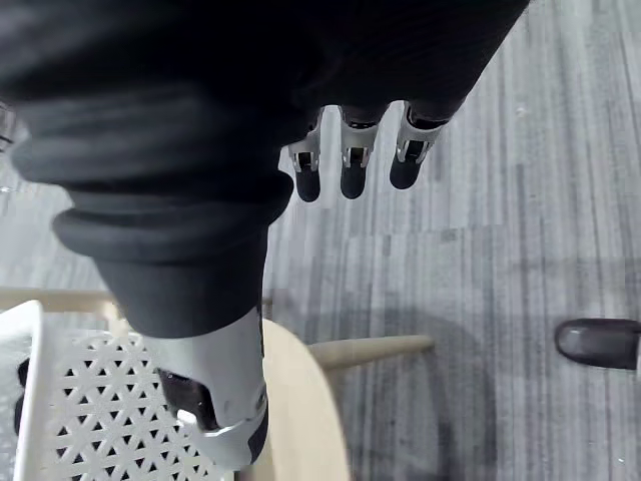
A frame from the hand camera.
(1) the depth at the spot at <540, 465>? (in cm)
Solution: 46.4 cm or so.
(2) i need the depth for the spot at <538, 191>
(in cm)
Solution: 54.6 cm from the camera.
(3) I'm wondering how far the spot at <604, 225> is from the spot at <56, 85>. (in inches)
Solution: ~26.5 in
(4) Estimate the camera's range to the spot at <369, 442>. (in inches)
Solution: Approximately 23.7 in.
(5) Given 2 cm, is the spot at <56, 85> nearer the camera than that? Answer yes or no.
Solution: no
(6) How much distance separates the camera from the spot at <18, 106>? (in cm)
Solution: It's about 4.0 cm away.
